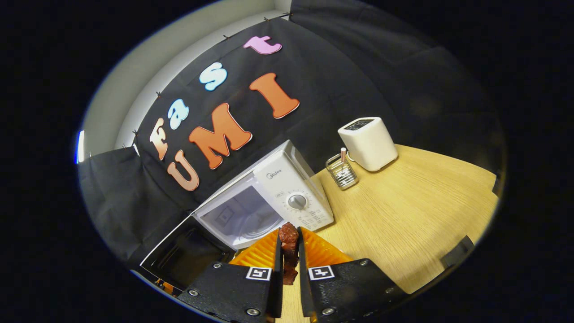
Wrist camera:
distant one of the food at pixel [288, 246], the microwave oven at pixel [287, 197] = The microwave oven
the table at pixel [403, 215] depth value = 7.6 inches
real distance the food at pixel [288, 246] to the table at pixel [403, 215] = 9.6 inches
the spot at pixel [310, 268] distance from lens = 2.6 inches
